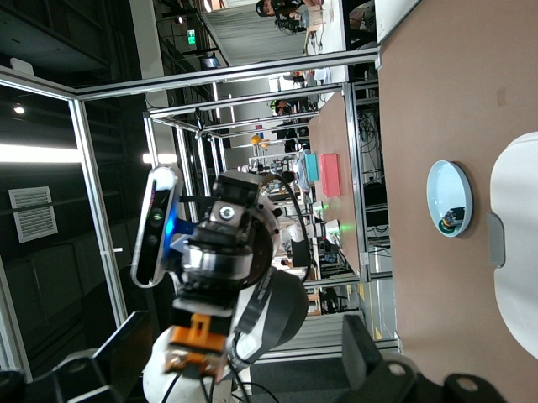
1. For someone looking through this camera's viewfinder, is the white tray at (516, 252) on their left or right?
right
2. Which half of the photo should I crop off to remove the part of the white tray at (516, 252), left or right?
right
